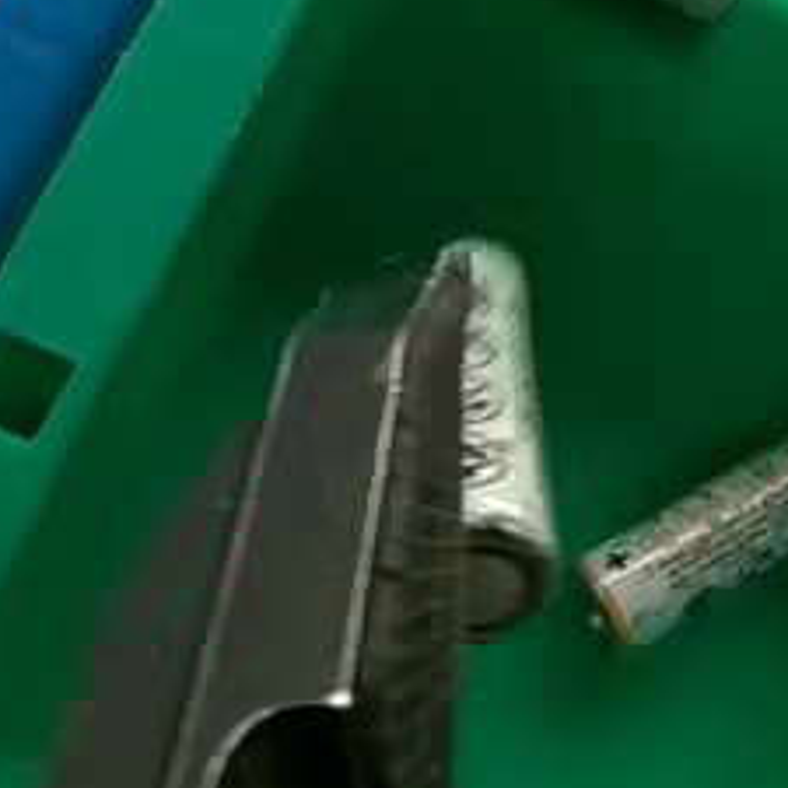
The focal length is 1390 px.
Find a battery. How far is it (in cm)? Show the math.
Pixel: (765, 509)
Opposite edges: (719, 480), (769, 564)
Apparent size = sqrt((769 - 719)**2 + (564 - 480)**2) = 98 px
Physical size ~ 1.3 cm
Depth = focal length * physical size / apparent size = 1390 * 1.3 / 98 = 18.4 cm
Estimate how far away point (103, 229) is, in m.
0.105
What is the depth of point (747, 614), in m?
0.187
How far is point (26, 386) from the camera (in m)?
0.100
